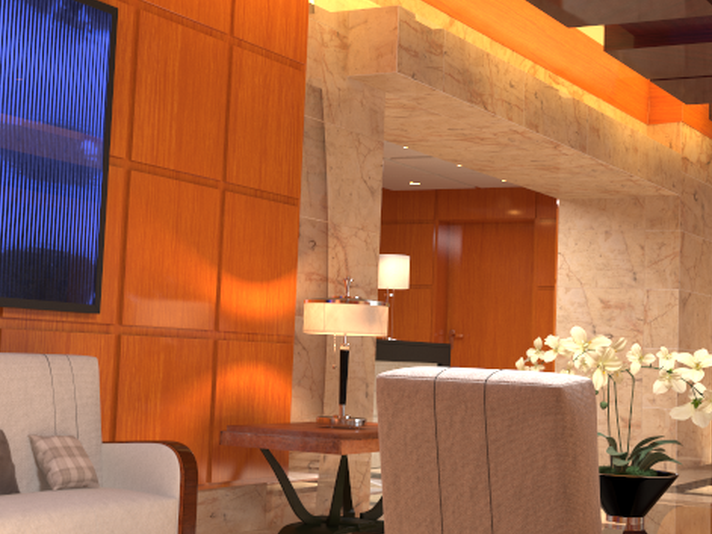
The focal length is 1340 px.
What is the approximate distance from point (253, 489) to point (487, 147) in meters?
4.42

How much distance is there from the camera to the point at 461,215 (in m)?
16.2

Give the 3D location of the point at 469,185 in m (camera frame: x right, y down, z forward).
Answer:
(1.27, -0.92, 15.00)

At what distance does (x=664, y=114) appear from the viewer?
539 inches

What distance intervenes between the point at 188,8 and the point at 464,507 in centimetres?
461

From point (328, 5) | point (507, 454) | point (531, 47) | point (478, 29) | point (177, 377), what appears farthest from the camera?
point (531, 47)

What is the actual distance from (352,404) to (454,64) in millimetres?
2373

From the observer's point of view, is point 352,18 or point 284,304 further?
point 352,18

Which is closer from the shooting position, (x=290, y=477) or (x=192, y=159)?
(x=192, y=159)

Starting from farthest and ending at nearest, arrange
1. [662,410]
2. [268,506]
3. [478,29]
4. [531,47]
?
1. [662,410]
2. [531,47]
3. [478,29]
4. [268,506]

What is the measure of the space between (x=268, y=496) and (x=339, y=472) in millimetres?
959

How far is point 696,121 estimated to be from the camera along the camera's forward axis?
45.9 feet

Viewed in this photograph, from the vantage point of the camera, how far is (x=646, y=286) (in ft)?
44.8

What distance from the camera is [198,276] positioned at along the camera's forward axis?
6.99 m

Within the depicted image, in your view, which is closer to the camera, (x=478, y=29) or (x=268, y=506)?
(x=268, y=506)

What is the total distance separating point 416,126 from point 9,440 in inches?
212

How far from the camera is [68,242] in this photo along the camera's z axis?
605 cm

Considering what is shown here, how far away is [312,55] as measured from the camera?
805cm

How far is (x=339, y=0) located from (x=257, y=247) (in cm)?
183

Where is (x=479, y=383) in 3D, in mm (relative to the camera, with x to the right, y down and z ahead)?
(254, 238, 2761)

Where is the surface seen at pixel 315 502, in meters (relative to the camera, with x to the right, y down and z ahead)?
(-0.25, 1.41, 8.09)

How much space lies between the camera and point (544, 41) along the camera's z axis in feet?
37.0

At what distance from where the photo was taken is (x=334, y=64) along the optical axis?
8279mm
